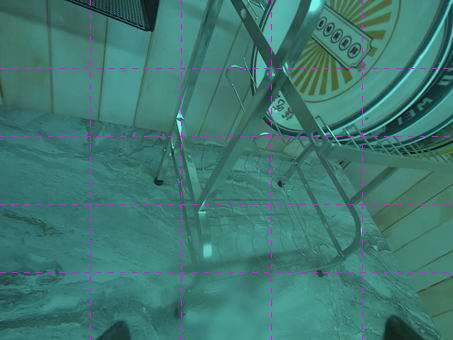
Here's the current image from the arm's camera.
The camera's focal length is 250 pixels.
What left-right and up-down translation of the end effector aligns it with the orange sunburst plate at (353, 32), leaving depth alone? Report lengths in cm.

Shift 9.1 centimeters to the right and 10.0 centimeters up.

